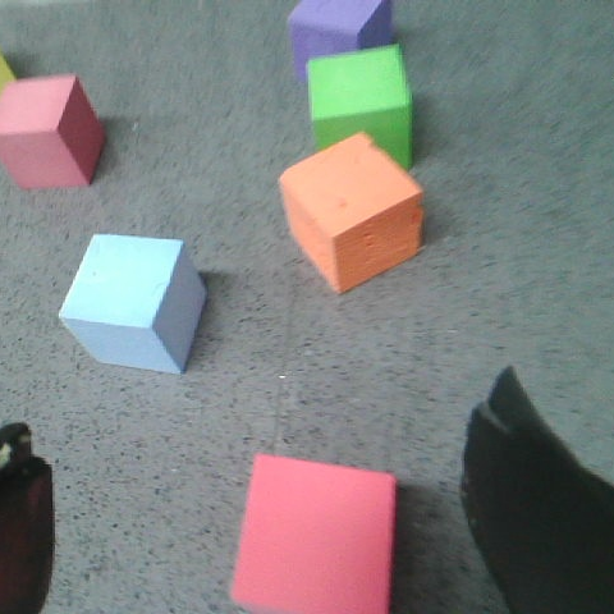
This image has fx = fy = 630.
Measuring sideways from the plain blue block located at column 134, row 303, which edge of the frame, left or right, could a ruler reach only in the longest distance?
right
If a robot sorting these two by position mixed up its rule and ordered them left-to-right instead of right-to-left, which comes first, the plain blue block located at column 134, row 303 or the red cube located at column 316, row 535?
the plain blue block
